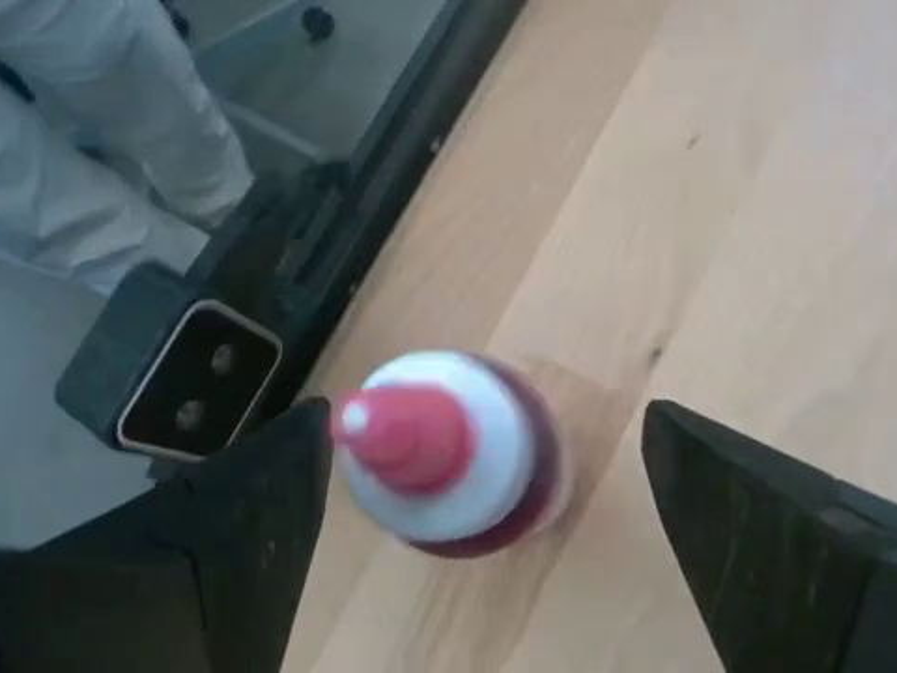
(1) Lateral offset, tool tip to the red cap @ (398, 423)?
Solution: Around 0.016 m to the left.
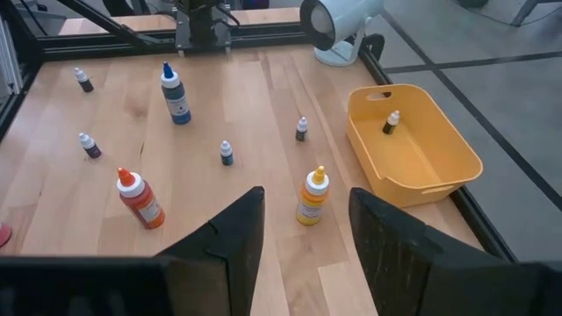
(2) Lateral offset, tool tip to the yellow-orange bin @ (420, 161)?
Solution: Around 0.227 m to the right.
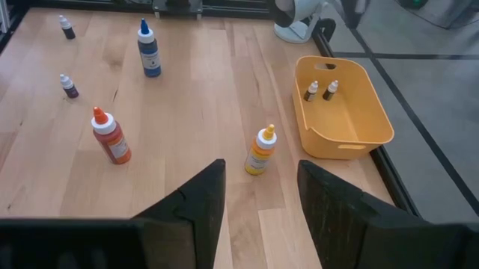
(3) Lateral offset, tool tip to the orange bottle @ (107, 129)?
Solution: Around 0.185 m to the left.
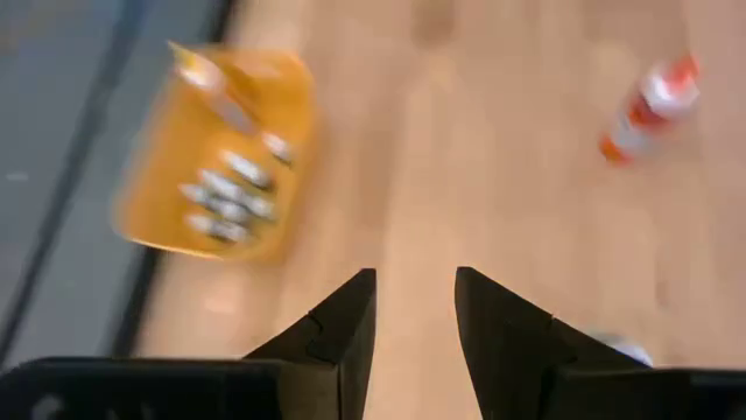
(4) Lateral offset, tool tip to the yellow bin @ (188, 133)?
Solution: Around 0.211 m to the left.
